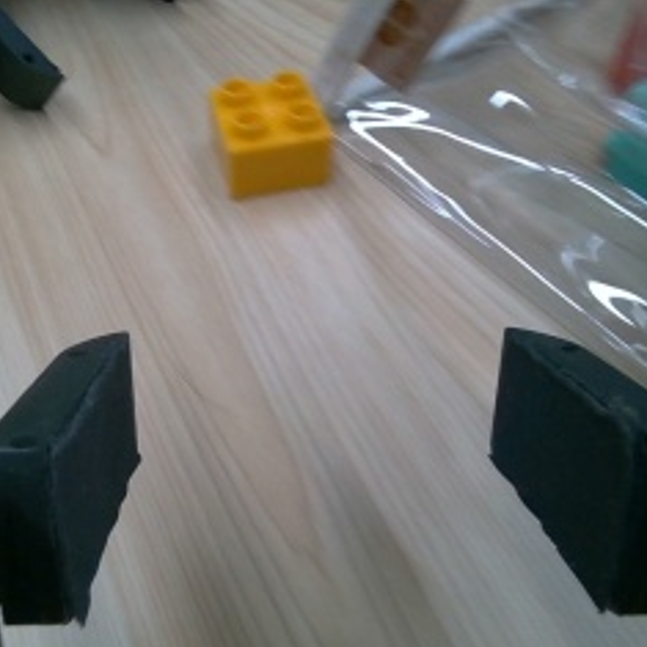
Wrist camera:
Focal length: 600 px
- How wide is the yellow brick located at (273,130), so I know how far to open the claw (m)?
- About 0.032 m.
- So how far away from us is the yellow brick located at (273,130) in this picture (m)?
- Looks like 0.173 m.
